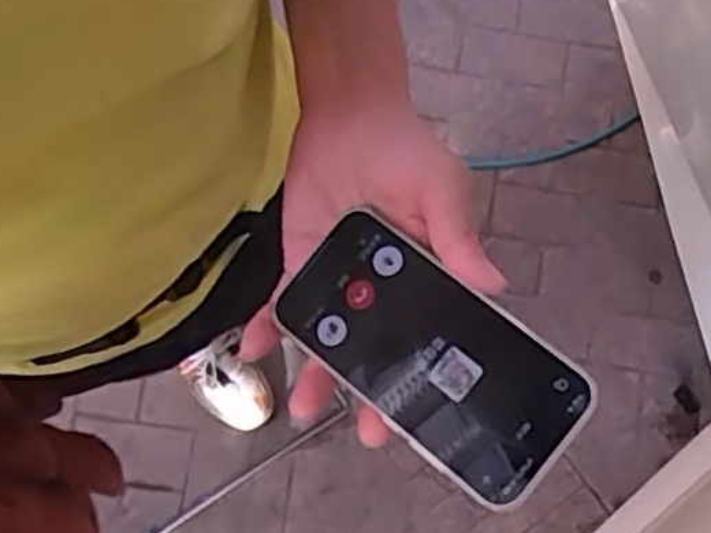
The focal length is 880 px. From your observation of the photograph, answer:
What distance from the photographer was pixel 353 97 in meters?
0.45

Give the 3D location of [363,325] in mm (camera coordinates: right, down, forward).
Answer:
(4, 28, 417)

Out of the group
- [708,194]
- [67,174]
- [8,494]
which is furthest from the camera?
[708,194]

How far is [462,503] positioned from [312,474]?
264 mm

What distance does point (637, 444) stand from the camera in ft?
5.01

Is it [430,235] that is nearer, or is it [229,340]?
[430,235]

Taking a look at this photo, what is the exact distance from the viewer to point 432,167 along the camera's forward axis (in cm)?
41.3

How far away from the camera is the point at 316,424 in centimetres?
154.1

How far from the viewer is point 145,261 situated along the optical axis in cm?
42.9

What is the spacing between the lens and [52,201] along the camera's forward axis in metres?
0.35

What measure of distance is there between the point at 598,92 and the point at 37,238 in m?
1.52

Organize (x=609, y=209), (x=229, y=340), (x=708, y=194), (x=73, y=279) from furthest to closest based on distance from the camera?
(x=609, y=209)
(x=229, y=340)
(x=708, y=194)
(x=73, y=279)

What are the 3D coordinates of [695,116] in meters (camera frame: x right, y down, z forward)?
(0.441, -0.195, 1.116)

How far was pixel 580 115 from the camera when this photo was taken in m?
1.71

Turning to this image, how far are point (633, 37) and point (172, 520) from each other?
3.537 feet

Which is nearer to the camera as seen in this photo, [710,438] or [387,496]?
[710,438]

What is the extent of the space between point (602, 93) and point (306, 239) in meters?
1.40

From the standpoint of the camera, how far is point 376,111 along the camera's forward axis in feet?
1.43

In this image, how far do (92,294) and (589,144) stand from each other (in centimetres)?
141.8

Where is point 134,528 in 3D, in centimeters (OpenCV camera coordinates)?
(-36.8, 43.8, 149.1)

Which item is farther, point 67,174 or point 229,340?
point 229,340

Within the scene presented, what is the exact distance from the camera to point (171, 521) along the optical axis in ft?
4.92

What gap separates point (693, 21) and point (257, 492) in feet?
3.31
